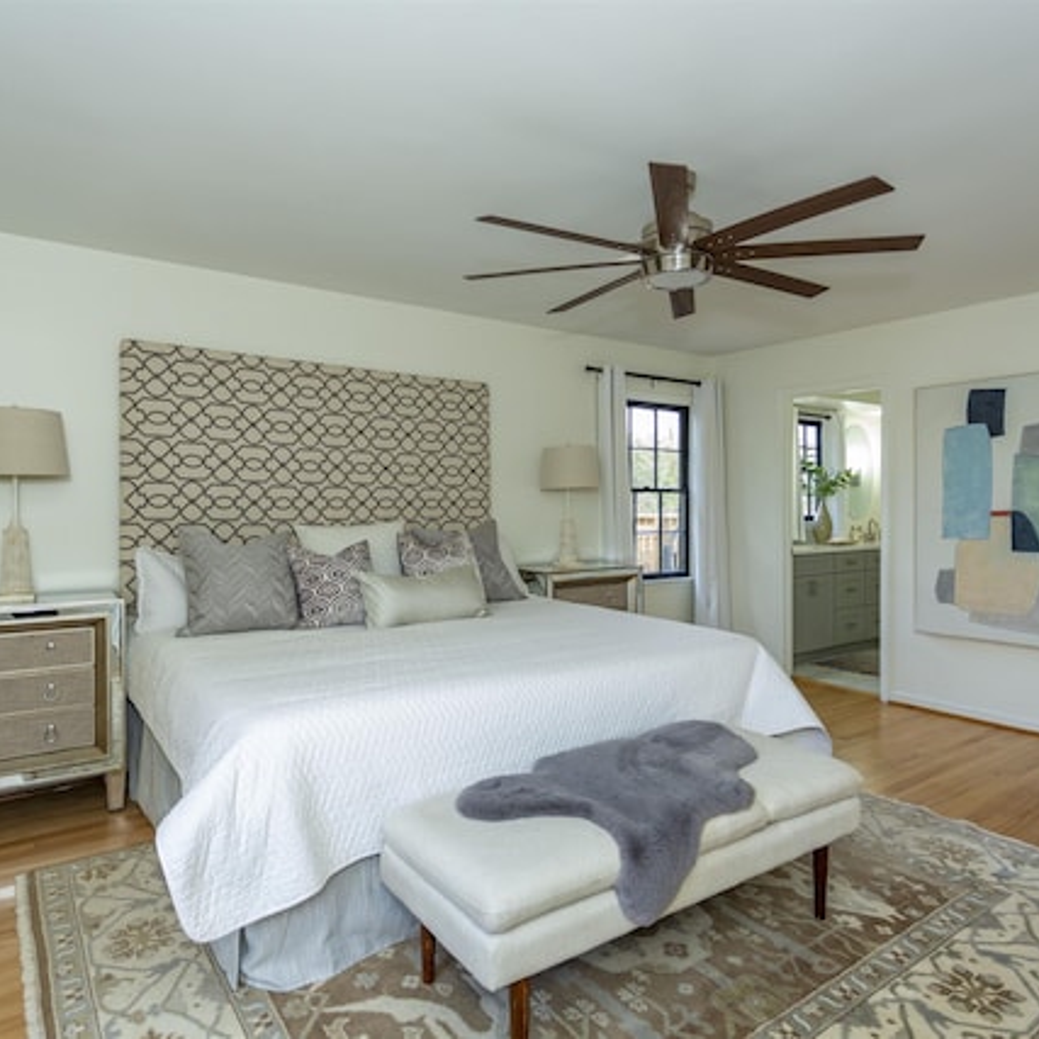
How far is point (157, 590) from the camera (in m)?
3.139
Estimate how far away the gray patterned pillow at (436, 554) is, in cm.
363.6
